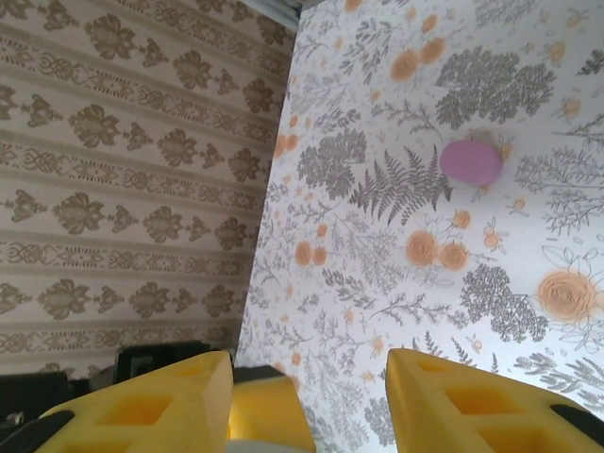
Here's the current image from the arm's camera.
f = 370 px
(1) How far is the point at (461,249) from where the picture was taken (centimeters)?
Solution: About 38.3 centimeters from the camera.
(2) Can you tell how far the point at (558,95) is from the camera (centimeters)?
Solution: That's 33.0 centimeters.
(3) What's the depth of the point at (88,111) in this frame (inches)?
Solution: Somewhere near 22.7 inches.
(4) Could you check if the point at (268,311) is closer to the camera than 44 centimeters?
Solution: no
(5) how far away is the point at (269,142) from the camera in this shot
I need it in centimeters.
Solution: Roughly 77.4 centimeters.
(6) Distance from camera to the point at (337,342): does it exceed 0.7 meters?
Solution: no
